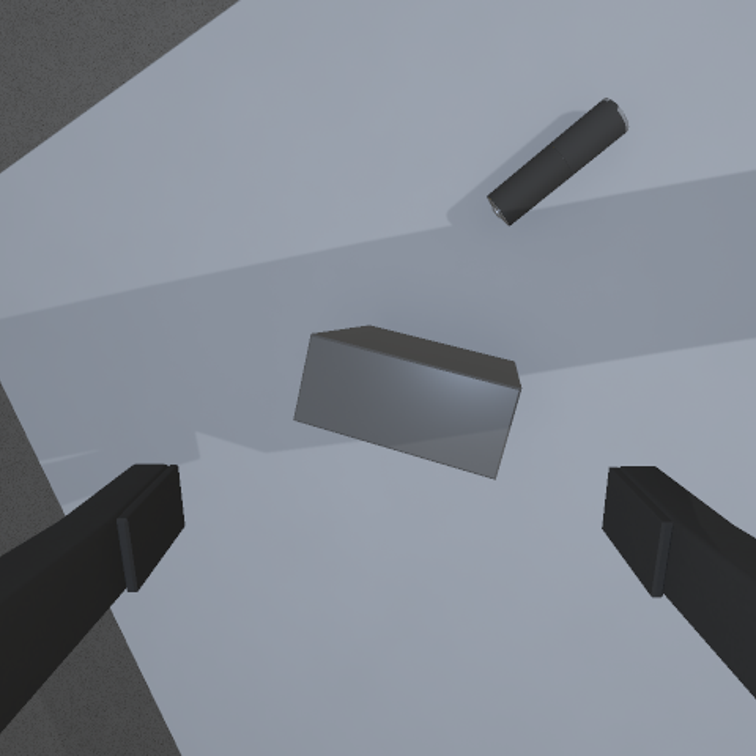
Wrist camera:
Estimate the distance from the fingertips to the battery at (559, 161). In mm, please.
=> 184 mm in a straight line.
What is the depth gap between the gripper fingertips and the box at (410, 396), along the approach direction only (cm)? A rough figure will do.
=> 7 cm more.
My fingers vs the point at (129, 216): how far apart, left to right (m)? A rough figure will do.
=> Just about 0.15 m to the left.
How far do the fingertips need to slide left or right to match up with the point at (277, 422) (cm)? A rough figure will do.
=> 7 cm to the left, approximately.
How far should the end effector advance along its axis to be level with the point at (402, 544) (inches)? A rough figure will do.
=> That'd be 6 in.
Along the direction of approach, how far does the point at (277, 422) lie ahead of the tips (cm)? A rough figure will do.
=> Looks like 17 cm.
